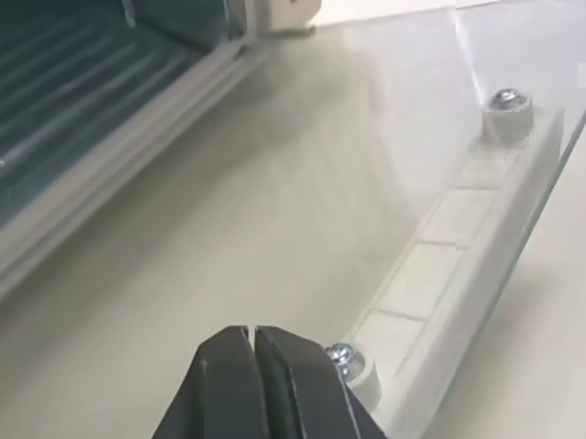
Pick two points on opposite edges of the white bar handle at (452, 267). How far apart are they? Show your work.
True size ~ 2.6 cm
Opposite edges: (408, 244), (499, 292)
Size in the image = sqrt((499 - 408)**2 + (292 - 244)**2) = 103 px
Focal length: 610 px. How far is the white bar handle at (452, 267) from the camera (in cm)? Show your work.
Distance from the camera = focal length * true size / size in the image = 610 * 2.6 / 103 = 15.4 cm
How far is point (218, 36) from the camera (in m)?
0.276
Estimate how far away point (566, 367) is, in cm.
16.5
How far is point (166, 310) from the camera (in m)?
0.210
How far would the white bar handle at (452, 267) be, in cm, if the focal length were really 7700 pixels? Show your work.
Distance from the camera = focal length * true size / size in the image = 7700 * 2.6 / 103 = 194.4 cm
